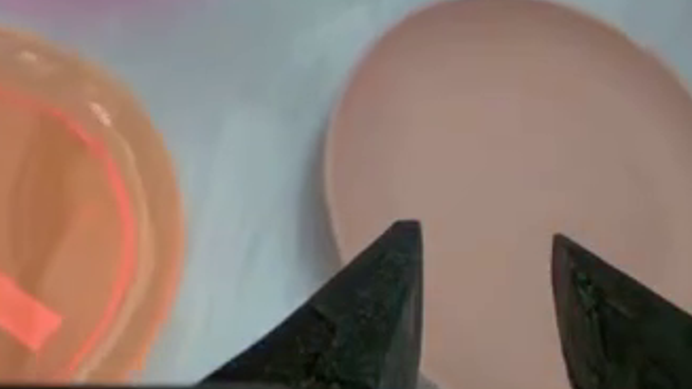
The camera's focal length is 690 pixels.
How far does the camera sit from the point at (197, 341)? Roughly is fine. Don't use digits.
Twenty-four centimetres

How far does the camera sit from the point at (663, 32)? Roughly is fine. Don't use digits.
Thirty-five centimetres

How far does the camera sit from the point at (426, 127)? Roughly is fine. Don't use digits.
Twenty-nine centimetres

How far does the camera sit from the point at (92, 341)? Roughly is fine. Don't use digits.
Twenty-three centimetres

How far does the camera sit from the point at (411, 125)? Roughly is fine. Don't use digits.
Twenty-nine centimetres

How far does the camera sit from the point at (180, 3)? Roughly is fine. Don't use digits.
Twenty-nine centimetres

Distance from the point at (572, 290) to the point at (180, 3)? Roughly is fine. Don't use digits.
Twenty-four centimetres

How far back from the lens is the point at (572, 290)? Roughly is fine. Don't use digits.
Nine centimetres

